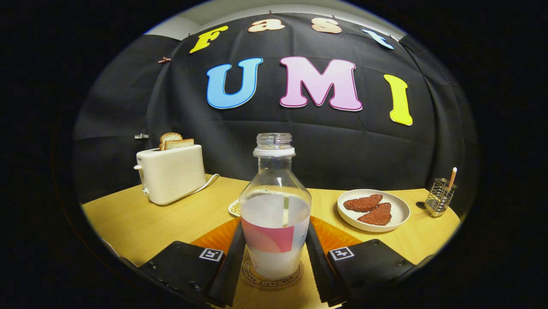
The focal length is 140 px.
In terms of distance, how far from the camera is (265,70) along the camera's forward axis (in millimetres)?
501

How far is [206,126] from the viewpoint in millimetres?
616

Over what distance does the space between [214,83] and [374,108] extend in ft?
2.51

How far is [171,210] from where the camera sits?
26.7cm

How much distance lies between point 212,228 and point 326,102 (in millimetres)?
576

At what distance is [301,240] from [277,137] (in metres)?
0.10

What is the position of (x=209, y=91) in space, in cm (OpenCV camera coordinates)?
(-35.4, -40.3, 57.8)

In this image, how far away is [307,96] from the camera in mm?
493

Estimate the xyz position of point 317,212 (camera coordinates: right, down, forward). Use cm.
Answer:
(9.6, 14.6, 31.0)

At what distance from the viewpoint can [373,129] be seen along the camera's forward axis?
1.502ft

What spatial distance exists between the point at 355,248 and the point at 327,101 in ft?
1.80

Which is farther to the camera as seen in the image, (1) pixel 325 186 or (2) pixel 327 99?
(1) pixel 325 186

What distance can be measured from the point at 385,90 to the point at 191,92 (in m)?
0.99

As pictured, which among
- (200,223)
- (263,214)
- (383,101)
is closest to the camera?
(263,214)

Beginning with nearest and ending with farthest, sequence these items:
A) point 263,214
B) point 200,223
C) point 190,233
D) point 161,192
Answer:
point 263,214 < point 190,233 < point 200,223 < point 161,192

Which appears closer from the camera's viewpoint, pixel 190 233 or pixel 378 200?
pixel 190 233

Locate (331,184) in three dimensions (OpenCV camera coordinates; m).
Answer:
(0.220, 0.117, 0.544)

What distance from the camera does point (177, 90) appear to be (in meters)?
0.62

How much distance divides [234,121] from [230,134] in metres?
0.07

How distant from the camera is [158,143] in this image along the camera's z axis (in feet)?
2.37

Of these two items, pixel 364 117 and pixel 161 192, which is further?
pixel 364 117

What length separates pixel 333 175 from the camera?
53.3cm

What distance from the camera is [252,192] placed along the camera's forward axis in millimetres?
99
